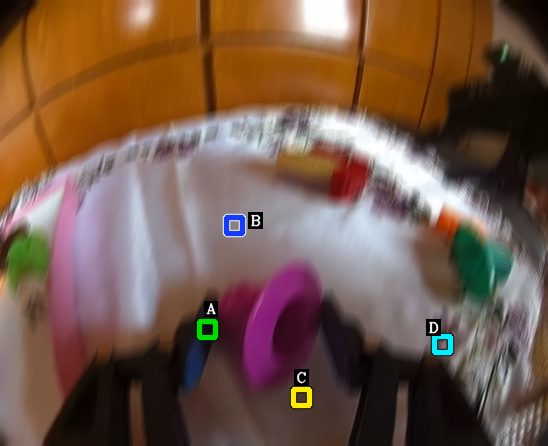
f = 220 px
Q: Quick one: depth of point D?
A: I'd estimate 96 millimeters.
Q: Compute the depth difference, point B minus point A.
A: It's 86 millimeters deeper.
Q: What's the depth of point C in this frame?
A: About 82 millimeters.
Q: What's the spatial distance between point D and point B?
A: Somewhere around 177 millimeters.
